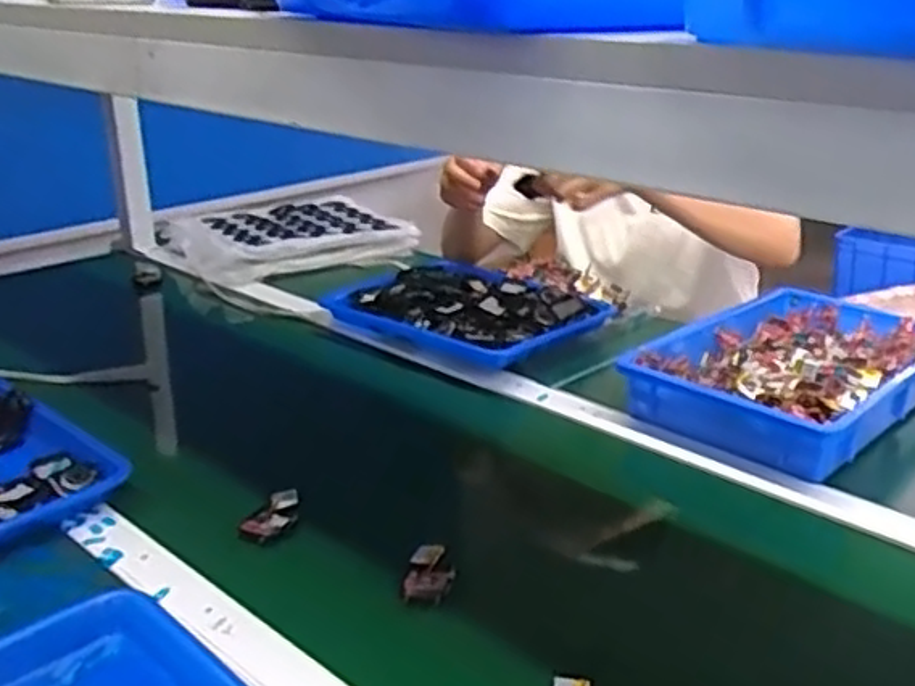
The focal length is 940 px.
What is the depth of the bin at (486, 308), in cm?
123.3
